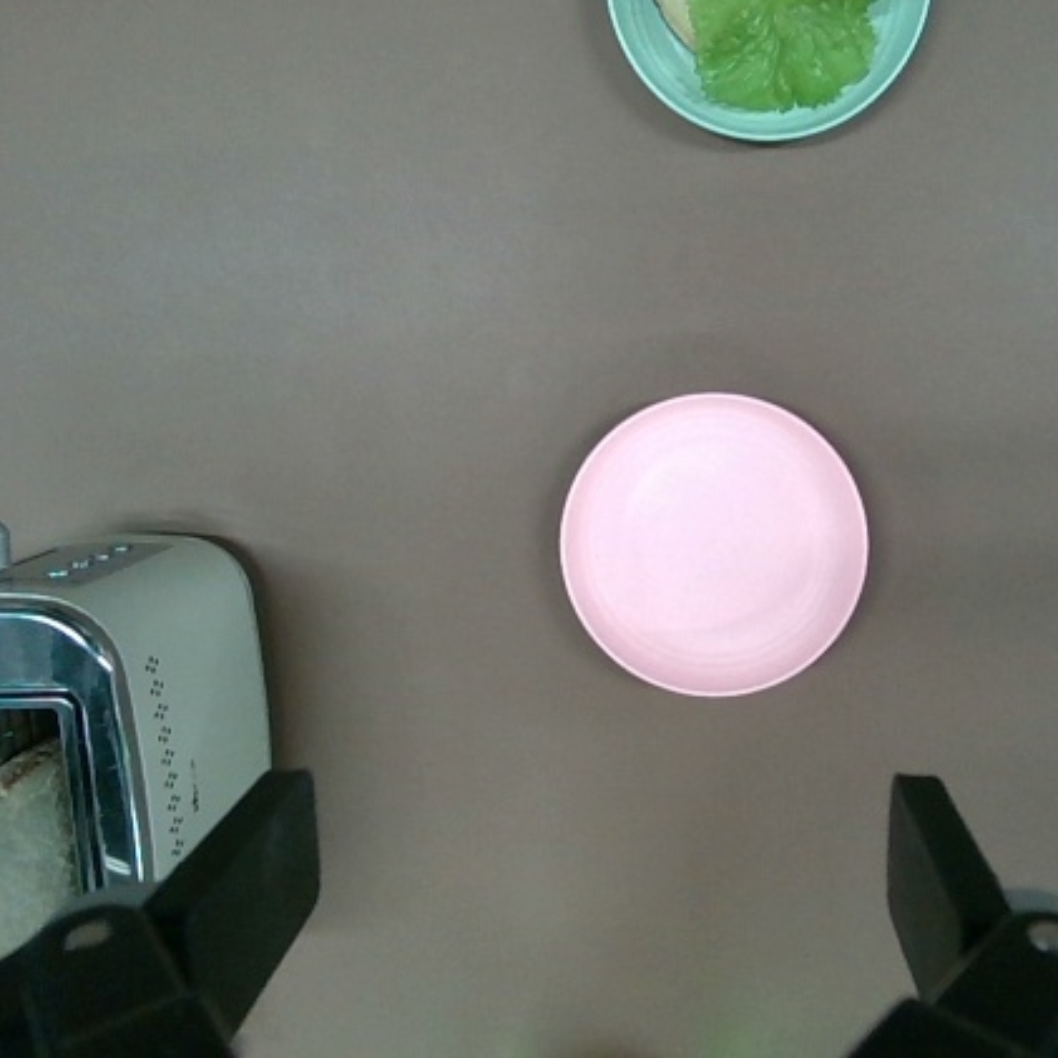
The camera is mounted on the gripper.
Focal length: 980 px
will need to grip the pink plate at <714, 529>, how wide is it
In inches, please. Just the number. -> 7.9
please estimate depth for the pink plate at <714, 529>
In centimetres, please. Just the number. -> 65.8
